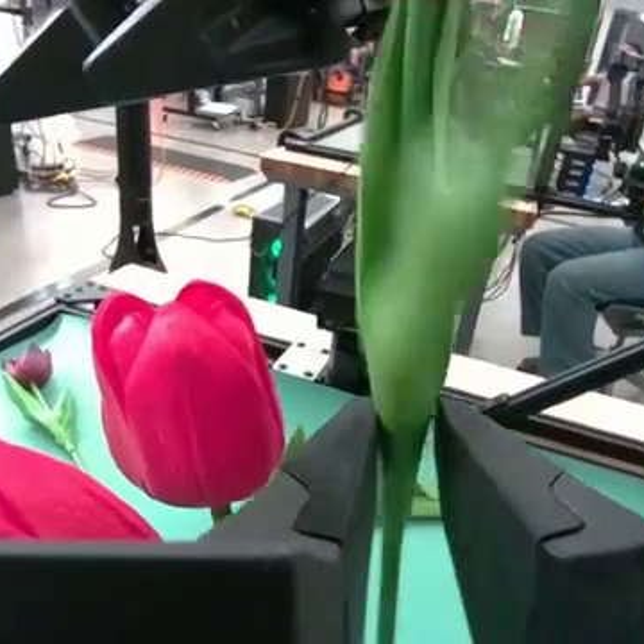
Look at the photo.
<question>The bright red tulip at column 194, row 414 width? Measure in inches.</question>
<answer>1.2in</answer>
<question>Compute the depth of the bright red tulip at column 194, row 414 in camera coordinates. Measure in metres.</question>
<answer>0.099m</answer>
